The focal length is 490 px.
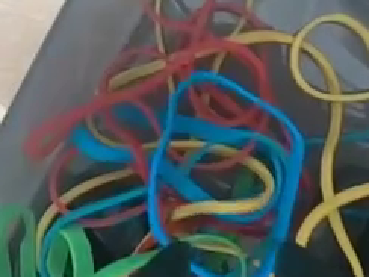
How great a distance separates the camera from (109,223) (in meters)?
0.147

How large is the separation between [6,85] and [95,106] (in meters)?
0.044

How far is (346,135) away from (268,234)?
0.148ft

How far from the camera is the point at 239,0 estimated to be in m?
0.161

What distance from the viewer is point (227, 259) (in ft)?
0.476

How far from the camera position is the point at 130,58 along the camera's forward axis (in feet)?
0.539

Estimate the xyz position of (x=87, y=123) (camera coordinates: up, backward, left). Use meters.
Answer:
(0.005, -0.156, 0.031)

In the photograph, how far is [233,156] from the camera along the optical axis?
0.491ft

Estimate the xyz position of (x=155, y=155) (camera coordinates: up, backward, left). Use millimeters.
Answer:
(-5, -145, 9)

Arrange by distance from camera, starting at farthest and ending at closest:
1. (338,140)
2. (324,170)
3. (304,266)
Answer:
(338,140) > (324,170) > (304,266)

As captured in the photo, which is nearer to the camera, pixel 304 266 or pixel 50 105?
pixel 304 266

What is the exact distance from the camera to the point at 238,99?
15.5 cm

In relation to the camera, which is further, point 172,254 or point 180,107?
point 180,107

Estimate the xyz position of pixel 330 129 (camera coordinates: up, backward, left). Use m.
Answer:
(0.003, -0.152, -0.045)

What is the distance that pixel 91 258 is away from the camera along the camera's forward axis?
0.146m

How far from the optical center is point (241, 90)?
15.2cm

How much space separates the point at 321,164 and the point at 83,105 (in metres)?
0.082

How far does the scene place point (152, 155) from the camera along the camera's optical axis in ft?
0.496

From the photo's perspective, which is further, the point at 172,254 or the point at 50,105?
the point at 50,105

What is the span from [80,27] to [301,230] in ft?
0.324

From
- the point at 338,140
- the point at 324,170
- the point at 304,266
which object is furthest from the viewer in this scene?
the point at 338,140

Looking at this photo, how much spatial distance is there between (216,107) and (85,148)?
4.3 centimetres
